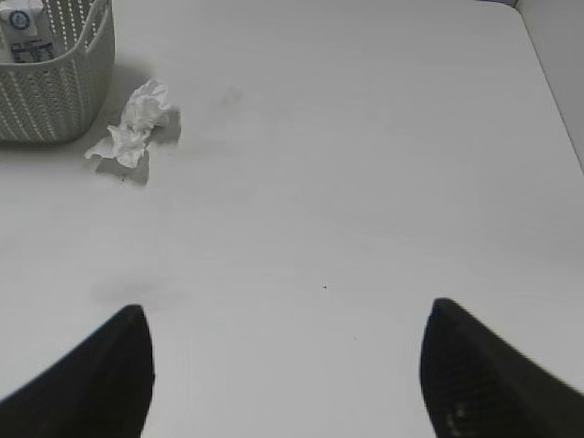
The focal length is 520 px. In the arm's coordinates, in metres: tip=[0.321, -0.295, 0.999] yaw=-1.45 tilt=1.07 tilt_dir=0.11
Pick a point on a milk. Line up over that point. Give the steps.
Milk: at (23, 25)
Spot straight below the gripper: below the image
Error right in the image ≈ -0.200 m
Error up in the image ≈ 0.334 m
Image right, in the arm's axes = (cos(yaw), sin(yaw)) = (cos(-1.45), sin(-1.45)) = (0.121, -0.993)
Image up, in the arm's axes = (-sin(yaw), cos(yaw)) = (0.993, 0.121)
Move = error right × image right + error up × image up = -0.200 × (0.121, -0.993) + 0.334 × (0.993, 0.121) = (0.307, 0.239) m
Target = tip + move = (0.321, -0.295) + (0.307, 0.239) = (0.628, -0.056) m
Length of the move = √(0.307² + 0.239²) = 0.389 m
Already lined up (within 0.02 m)? 0.389 ≥ 0.02, so no
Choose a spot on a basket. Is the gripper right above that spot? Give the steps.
Basket: at (49, 90)
Spot straight below the gripper: below the image
Error right in the image ≈ -0.170 m
Error up in the image ≈ 0.274 m
Image right, in the arm's axes = (cos(yaw), sin(yaw)) = (cos(-1.45), sin(-1.45)) = (0.121, -0.993)
Image up, in the arm's axes = (-sin(yaw), cos(yaw)) = (0.993, 0.121)
Move = error right × image right + error up × image up = -0.170 × (0.121, -0.993) + 0.274 × (0.993, 0.121) = (0.252, 0.202) m
Target = tip + move = (0.321, -0.295) + (0.252, 0.202) = (0.573, -0.093) m
Length of the move = √(0.252² + 0.202²) = 0.323 m
Lined up (within 0.02 m)? 0.323 ≥ 0.02, so no
